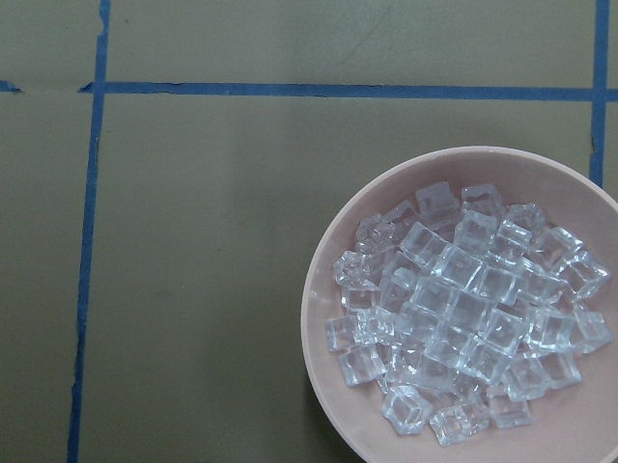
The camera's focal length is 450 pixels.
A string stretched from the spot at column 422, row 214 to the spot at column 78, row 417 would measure 329 mm.
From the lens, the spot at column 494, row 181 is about 290 mm away.
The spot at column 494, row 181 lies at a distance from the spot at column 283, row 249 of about 166 mm.
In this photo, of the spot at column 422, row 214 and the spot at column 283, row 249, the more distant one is the spot at column 283, row 249.
